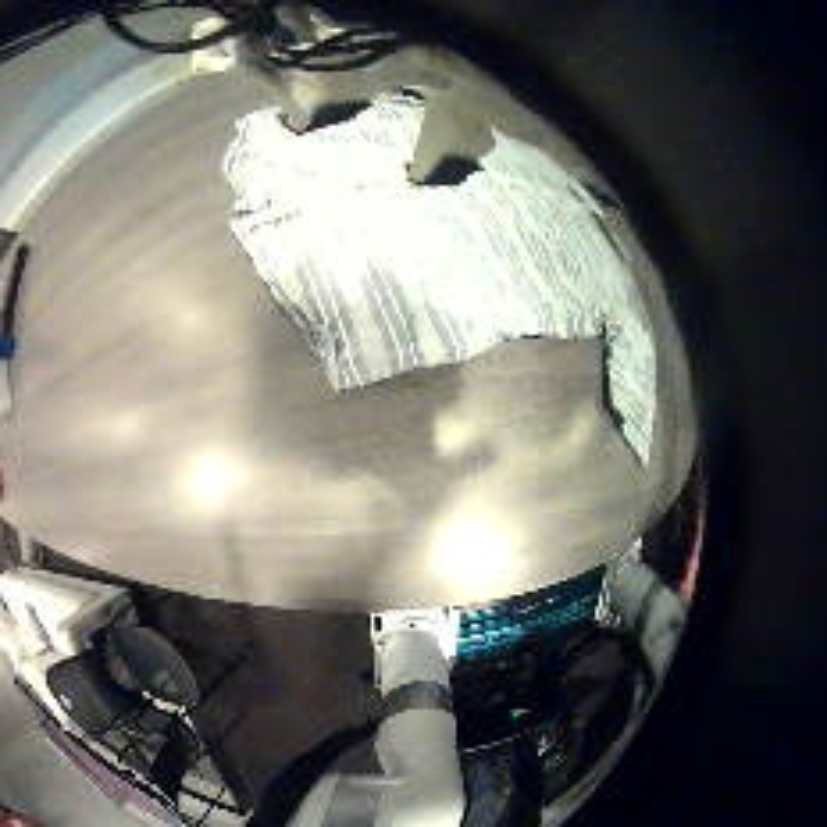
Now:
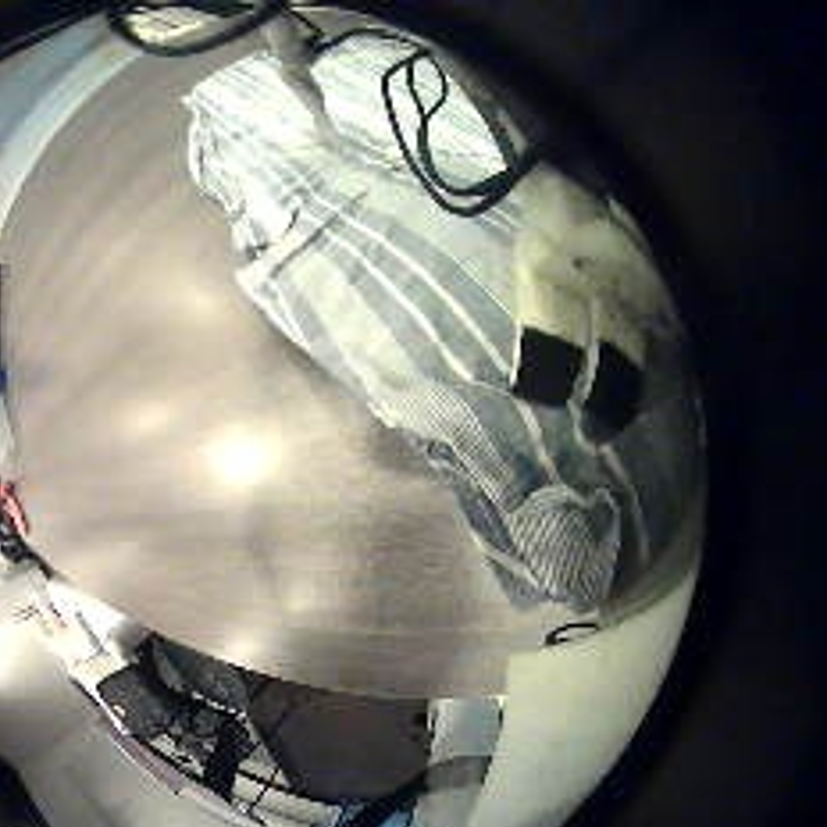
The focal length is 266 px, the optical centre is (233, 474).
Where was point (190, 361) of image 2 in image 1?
[196, 334]
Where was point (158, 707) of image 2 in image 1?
[106, 702]
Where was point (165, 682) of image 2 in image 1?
[115, 680]
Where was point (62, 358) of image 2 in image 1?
[85, 328]
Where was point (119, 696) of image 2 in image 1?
[67, 686]
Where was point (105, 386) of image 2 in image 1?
[123, 350]
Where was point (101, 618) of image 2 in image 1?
[52, 613]
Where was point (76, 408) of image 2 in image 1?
[90, 368]
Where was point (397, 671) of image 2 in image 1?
[336, 577]
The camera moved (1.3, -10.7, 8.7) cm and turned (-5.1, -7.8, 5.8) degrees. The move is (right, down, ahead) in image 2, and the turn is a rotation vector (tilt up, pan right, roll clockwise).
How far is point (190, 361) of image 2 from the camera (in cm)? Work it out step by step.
In image 1: (196, 334)
Lens distortion: too large to triangulate
Depth ≈ 21.9 cm
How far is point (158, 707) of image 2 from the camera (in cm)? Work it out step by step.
In image 1: (106, 702)
Lens distortion: too large to triangulate
Depth ≈ 105.8 cm
